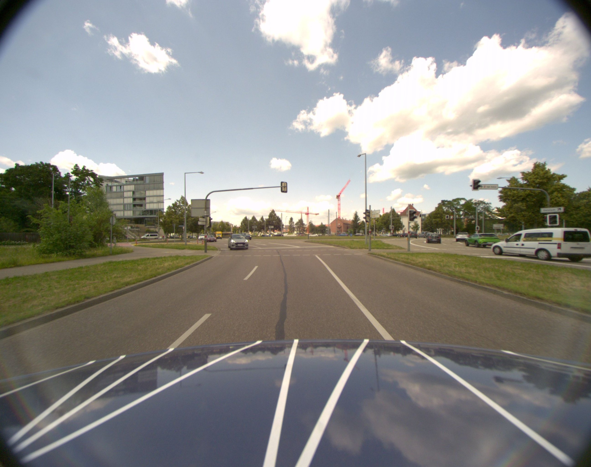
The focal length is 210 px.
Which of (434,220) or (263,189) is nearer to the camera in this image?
(263,189)

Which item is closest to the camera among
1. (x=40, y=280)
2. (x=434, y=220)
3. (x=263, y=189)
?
(x=40, y=280)

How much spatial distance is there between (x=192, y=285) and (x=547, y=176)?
38.2 m

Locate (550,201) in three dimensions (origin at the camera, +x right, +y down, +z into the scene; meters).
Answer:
(29.18, -3.88, 23.88)

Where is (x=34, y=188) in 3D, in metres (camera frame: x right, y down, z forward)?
(-47.02, -8.54, 37.20)

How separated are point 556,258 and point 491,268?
19.3 ft

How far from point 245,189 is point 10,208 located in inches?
1837

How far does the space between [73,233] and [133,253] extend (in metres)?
5.38

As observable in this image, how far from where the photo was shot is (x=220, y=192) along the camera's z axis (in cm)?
1794

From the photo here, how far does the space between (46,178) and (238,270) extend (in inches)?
2105

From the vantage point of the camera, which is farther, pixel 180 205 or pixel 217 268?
pixel 180 205

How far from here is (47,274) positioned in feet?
28.3

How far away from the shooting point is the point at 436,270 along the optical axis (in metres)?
7.45

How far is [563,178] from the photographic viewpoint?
2551cm

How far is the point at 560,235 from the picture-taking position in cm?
1027

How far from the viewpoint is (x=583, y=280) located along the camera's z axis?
5.93 metres

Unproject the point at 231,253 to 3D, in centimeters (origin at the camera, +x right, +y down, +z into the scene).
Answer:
(-575, 156, 1826)

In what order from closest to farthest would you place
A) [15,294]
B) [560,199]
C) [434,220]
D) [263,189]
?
[15,294] → [263,189] → [560,199] → [434,220]

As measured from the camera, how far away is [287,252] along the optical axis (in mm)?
17520

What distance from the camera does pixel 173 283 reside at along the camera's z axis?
750cm

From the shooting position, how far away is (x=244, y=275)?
28.0 feet

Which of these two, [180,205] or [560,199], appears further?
[180,205]

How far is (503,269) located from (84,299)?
13327 mm
